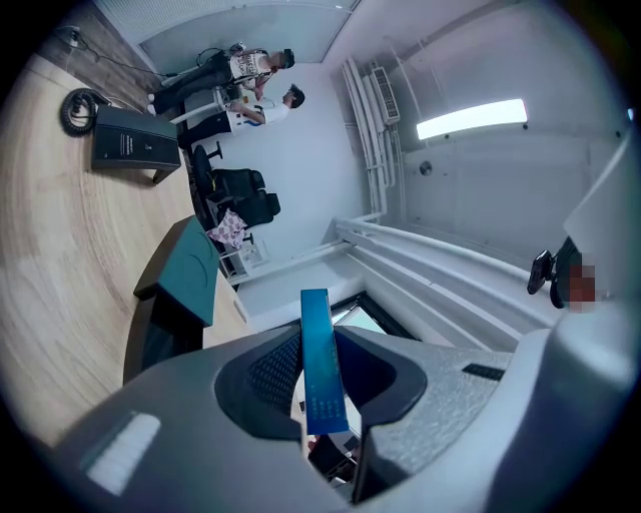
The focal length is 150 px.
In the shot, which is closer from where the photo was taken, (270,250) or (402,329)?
(402,329)

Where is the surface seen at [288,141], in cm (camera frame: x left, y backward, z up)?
(47.1, -202.8, 175.1)

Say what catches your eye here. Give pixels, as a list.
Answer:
- small package (317, 347)

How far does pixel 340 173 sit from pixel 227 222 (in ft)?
6.504

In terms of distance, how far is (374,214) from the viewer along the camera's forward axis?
7.819 feet

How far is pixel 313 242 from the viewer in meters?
2.718

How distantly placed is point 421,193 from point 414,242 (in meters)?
1.587

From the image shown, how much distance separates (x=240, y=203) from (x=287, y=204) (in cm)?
74.0

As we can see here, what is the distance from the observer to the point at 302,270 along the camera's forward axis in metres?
2.353

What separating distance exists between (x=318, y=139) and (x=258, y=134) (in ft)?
3.158

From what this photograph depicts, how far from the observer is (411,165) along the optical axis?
6.812ft

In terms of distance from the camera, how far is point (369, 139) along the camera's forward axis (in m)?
2.059

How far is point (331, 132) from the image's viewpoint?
217.9cm

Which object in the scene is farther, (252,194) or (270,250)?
(270,250)

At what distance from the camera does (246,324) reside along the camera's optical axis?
603 mm

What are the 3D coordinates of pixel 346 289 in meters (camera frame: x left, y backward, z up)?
(-0.326, -1.787, -0.432)

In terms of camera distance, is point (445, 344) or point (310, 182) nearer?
point (445, 344)

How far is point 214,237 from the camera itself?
5.090 ft
